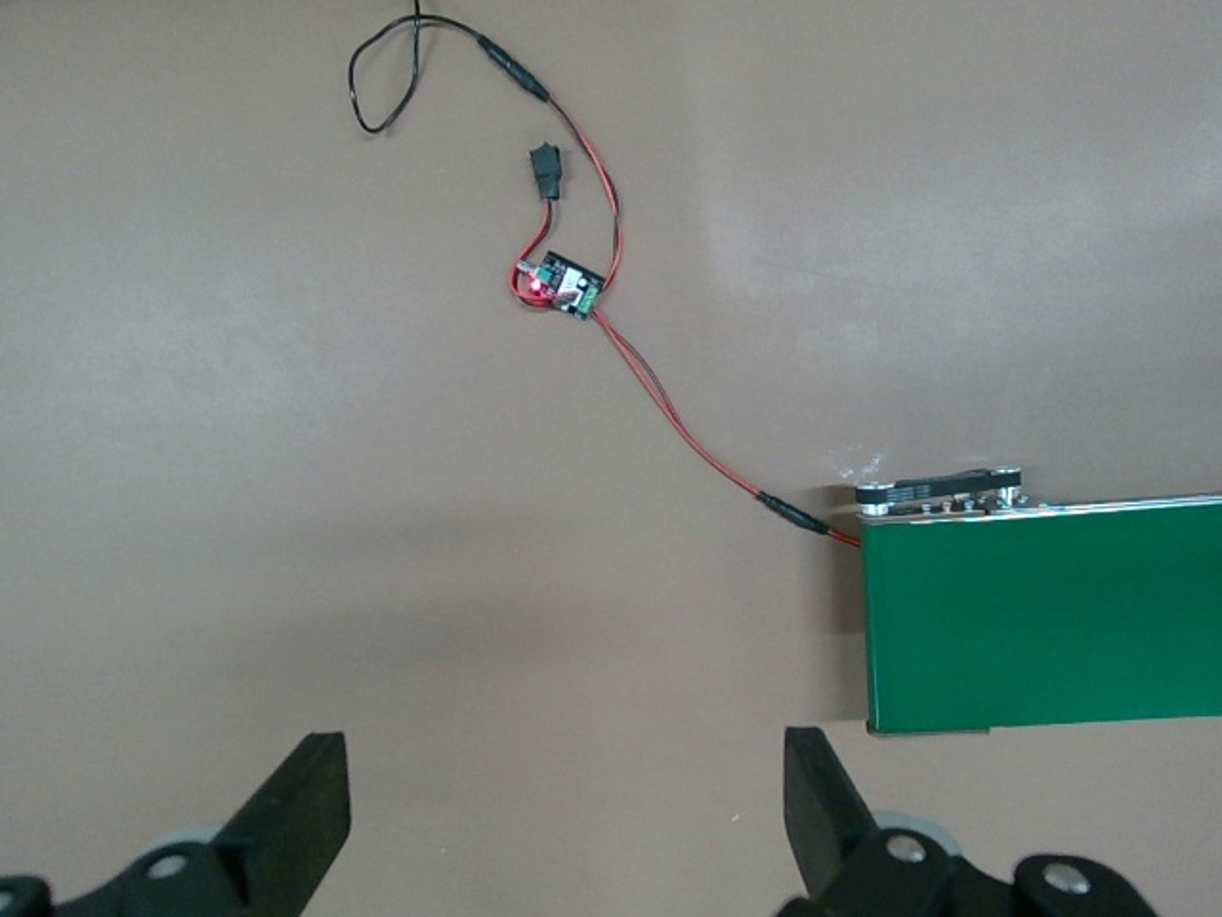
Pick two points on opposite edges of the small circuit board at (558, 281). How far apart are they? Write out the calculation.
True size: about 5.2 cm
Edge pixels: (533, 269), (594, 300)
Size in the image = sqrt((594 - 533)^2 + (300 - 269)^2) = 68 px
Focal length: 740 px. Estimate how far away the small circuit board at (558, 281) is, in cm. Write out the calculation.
Distance = focal length * true size / size in the image = 740 * 5.2 / 68 = 56.6 cm
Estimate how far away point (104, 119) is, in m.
0.57
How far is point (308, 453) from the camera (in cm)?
59.6
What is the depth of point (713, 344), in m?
0.57
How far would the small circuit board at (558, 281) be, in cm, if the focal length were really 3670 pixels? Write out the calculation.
Distance = focal length * true size / size in the image = 3670 * 5.2 / 68 = 280.6 cm
